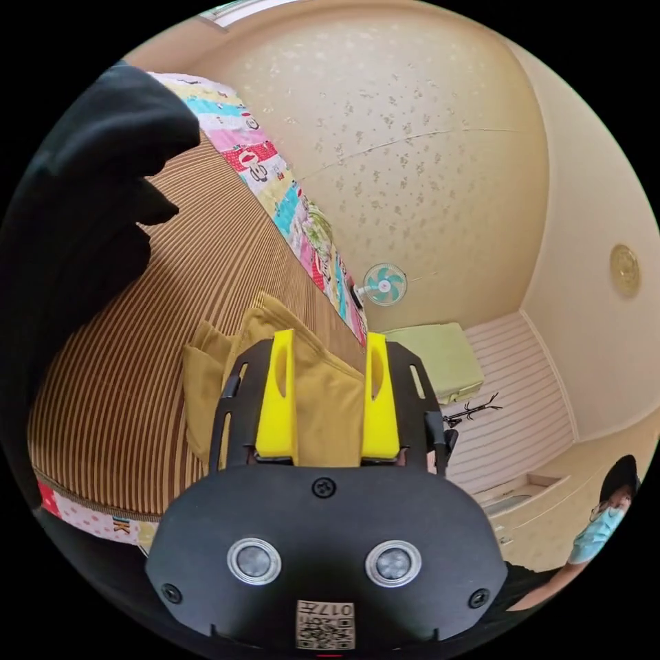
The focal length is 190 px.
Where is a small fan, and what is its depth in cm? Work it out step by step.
Pixel: (386, 285)
Endpoints: (378, 265), (380, 305)
Apparent size = √((380 − 378)² + (305 − 265)²) = 40 px
Actual size ≈ 37.5 cm
Depth = focal length × actual size / apparent size = 190 × 37.5 / 40 = 178.1 cm
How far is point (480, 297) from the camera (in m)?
2.226
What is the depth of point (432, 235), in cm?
158.1
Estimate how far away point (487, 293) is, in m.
2.162
